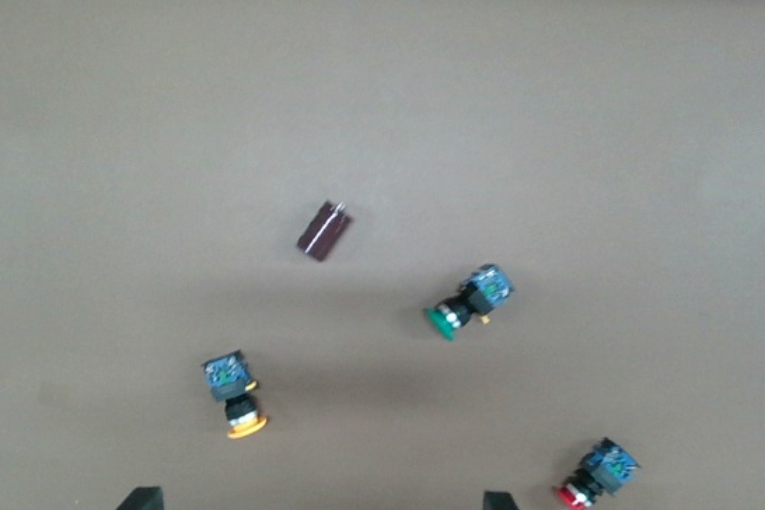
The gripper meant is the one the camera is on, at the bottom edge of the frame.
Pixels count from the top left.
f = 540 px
Prompt: How big is the sideways gap from the hand to the red-capped button at (594, 475), and which way in mm? Tell me briefly.
Response: 241 millimetres to the right, approximately.

Prompt: Compute the depth of the red-capped button at (594, 475) in camera coordinates. I need it in mm. Answer in a sentence.
Response: The camera is 530 millimetres from the red-capped button at (594, 475).

